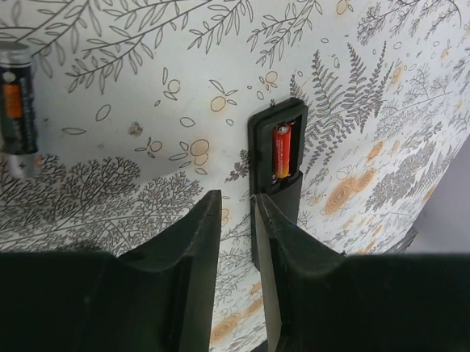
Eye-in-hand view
Input: In which horizontal direction must the dark battery near (9,57) be translated to be centred in the frame?
(a) left
(b) right
Output: b
Input: Given the red-orange battery near (282,132), is the dark battery near (9,57) left or right of it in the image?
(a) right
(b) left
Output: b
Input: Which direction on screen, down or up, brings the red-orange battery near (282,132) to the dark battery near (9,57)?
(a) up
(b) down
Output: a
